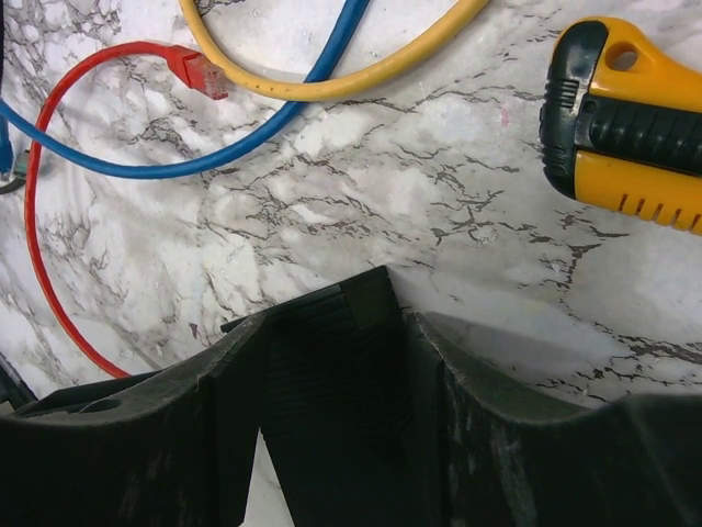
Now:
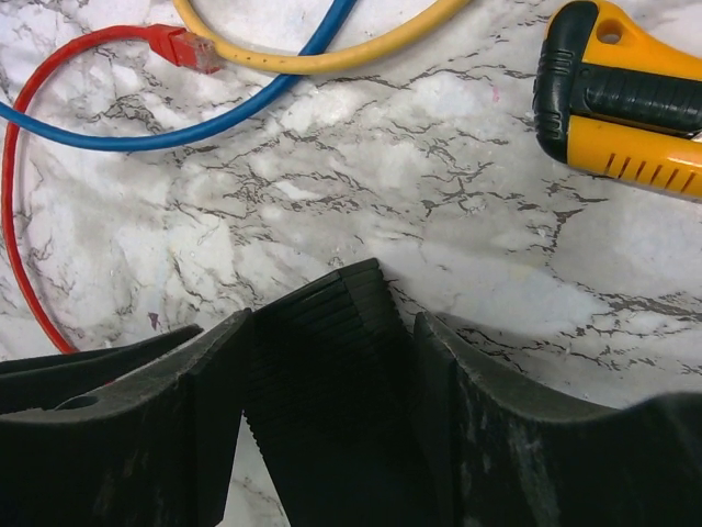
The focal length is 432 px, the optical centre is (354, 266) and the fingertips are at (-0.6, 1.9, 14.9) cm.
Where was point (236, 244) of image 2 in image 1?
[260, 263]
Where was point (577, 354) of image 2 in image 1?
[595, 396]
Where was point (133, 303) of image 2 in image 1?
[176, 313]
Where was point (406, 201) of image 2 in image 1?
[416, 228]
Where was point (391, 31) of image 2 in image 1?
[395, 51]
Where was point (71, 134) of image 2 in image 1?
[108, 164]
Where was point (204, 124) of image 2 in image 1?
[222, 151]
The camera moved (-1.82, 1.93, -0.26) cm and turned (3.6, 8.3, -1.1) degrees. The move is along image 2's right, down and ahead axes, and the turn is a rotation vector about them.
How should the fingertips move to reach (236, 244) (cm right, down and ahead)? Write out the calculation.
Match in image 1: (260, 263)
Lens distortion: small
Without the rotation = (260, 263) rotated by (-3.6, -8.3, 1.1) degrees = (191, 288)
Parallax in x = 191 - 236 = -45 px
Pixels from centre = 191 - 354 = -163 px
Depth = (focal length · move right - pixels from centre · move ahead) / parallax = (432 · (-1.82) - (-163) · (-0.26)) / (-45) = (-786.24 - 42.38) / (-45) = -828.62 / (-45) = 18.4 cm
Right of the camera = (x - centre x) · depth / focal length = (236 - 354) · 18.4 / 432 = -5.0 cm
Down from the camera = (y - centre y) · depth / focal length = (244 - 266) · 18.4 / 432 = -0.9 cm
From the fingertips = (right, down, depth) - fingertips = (-5.0, -0.9, 18.4) - (-0.6, 1.9, 14.9) = (-4.4, -2.8, 3.5) cm
Between the fingers? no
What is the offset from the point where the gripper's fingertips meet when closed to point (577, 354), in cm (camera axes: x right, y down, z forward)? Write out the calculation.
Match in image 1: (595, 396)
Lens distortion: small
Without the rotation = (595, 396) rotated by (-3.6, -8.3, 1.1) degrees = (520, 420)
Parallax in y = 420 - 354 = 66 px
Pixels from centre = 420 - 266 = 154 px
Depth = (focal length · move down - pixels from centre · move ahead) / parallax = (432 · 1.93 - 154 · (-0.26)) / 66 = (833.76 - (-40.04)) / 66 = 873.8 / 66 = 13.2 cm
Right of the camera = (x - centre x) · depth / focal length = (577 - 354) · 13.2 / 432 = 6.8 cm
Down from the camera = (y - centre y) · depth / focal length = (354 - 266) · 13.2 / 432 = 2.7 cm
From the fingertips = (right, down, depth) - fingertips = (6.8, 2.7, 13.2) - (-0.6, 1.9, 14.9) = (7.4, 0.8, -1.7) cm
Between the fingers? no
